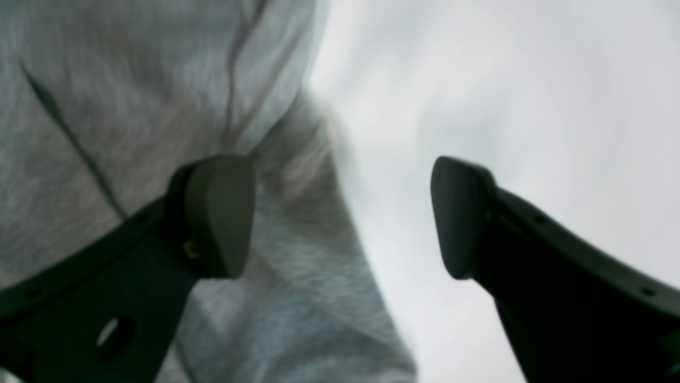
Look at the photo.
The 3D distance between the point at x=3, y=265 and the point at x=267, y=270 comes to 118 mm.
The 3D distance between the point at x=276, y=163 and the point at x=646, y=143 comes to 277 mm.
The 3D distance between the point at x=338, y=200 and the point at x=383, y=164 comes to 35 mm.
The distance between the lens and the point at x=280, y=245 is 157 mm.
Relative to the camera, the point at x=338, y=200 sits at a depth of 168 mm.
